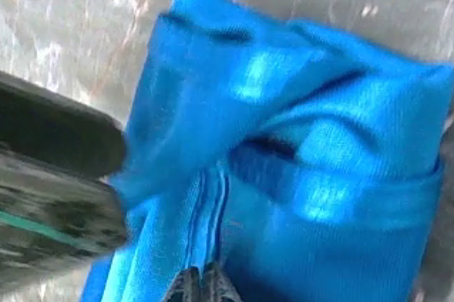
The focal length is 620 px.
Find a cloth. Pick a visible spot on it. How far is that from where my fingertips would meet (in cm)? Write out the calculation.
Where the fingertips would meet: at (202, 282), depth ≈ 15.0 cm
Cloth: at (276, 183), depth ≈ 12.0 cm
Forward = object depth − fingertip depth = 12.0 − 15.0 = -3.0 cm
Right of the fingertips ≈ 1.5 cm
Down from the fingertips ≈ -2.3 cm
Distance = √(forward² + right² + down²) = √((-3.0)² + 1.5² + (-2.3)²) = 4.1 cm
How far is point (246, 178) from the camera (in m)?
0.126
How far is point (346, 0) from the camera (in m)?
0.133
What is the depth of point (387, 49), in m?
0.126
